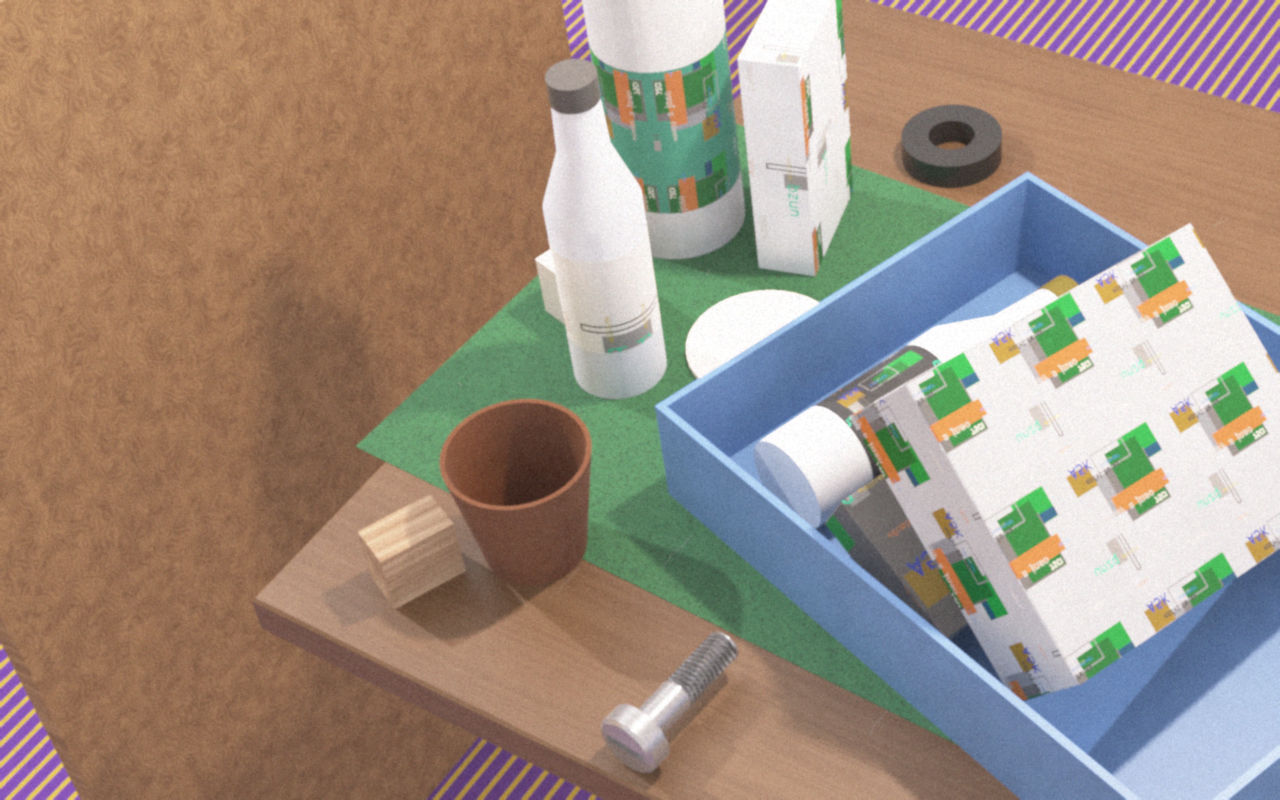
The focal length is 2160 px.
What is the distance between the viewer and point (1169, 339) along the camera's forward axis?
116.1 cm

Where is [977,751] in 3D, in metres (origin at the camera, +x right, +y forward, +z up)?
(0.178, 1.138, -0.185)

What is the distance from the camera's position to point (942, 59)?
158.6 cm

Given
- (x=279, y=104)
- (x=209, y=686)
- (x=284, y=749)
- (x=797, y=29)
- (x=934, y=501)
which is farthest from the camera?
(x=284, y=749)

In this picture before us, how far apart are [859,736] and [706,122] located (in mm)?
431

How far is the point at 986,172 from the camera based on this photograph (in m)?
1.480

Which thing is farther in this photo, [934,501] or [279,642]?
[279,642]

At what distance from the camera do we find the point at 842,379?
1350mm

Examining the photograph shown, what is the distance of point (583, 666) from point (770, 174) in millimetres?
355

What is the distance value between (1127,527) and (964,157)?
42.7 centimetres

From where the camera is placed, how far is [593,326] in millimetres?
1329

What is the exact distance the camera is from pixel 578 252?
1.288m

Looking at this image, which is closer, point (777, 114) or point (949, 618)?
point (949, 618)

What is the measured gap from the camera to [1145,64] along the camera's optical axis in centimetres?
283.4

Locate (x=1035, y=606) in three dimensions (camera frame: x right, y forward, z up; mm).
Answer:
(198, 1081, -103)

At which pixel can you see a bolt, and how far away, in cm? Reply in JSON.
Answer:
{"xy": [665, 706], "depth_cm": 116.1}

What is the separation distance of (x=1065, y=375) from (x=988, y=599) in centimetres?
12.4

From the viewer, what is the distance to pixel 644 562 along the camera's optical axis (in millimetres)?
1271
